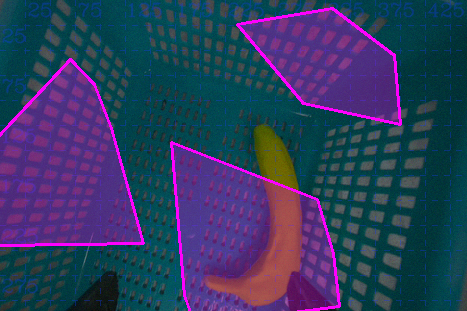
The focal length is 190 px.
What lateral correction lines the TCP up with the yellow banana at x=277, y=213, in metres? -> right: 0.064 metres
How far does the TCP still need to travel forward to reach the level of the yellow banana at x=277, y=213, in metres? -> approx. 0.070 metres
